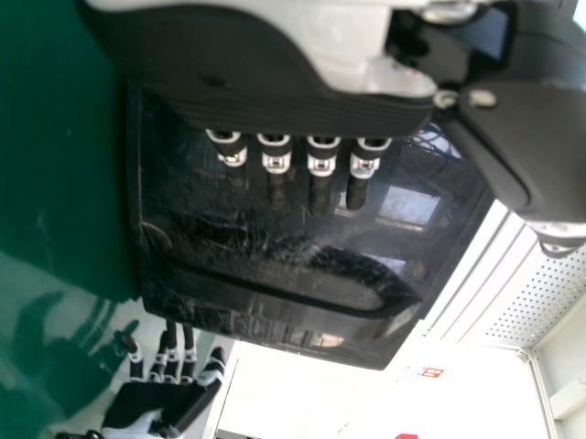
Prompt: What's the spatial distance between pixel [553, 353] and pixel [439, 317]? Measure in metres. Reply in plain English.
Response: roughly 0.324 m

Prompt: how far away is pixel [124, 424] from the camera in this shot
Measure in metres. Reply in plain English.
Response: 0.236 m or so.

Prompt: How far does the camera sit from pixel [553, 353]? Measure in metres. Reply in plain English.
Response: Roughly 0.681 m.

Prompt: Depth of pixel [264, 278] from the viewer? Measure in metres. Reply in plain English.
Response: It's 0.258 m away.

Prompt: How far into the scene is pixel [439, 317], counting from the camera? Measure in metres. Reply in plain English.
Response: The depth is 0.713 m.

